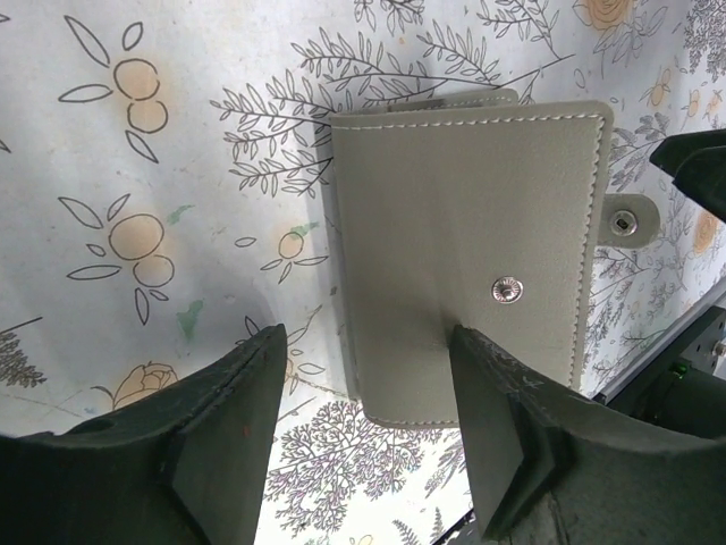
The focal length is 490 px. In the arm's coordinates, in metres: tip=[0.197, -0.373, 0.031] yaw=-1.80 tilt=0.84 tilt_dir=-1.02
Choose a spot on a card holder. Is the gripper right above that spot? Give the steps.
Card holder: at (471, 170)
Where the gripper would land: (359, 332)
Error right in the image ≈ 0.022 m
Error up in the image ≈ 0.050 m
Image right, in the arm's axes = (cos(yaw), sin(yaw)) = (cos(-1.80), sin(-1.80)) = (-0.227, -0.974)
Image up, in the arm's axes = (-sin(yaw), cos(yaw)) = (0.974, -0.227)
Move = error right × image right + error up × image up = 0.022 × (-0.227, -0.974) + 0.050 × (0.974, -0.227) = (0.044, -0.033) m
New position = tip + move = (0.197, -0.373) + (0.044, -0.033) = (0.241, -0.406) m
Length of the move = √(0.044² + (-0.033)²) = 0.055 m
Lined up (within 0.02 m)? 0.055 ≥ 0.02, so no
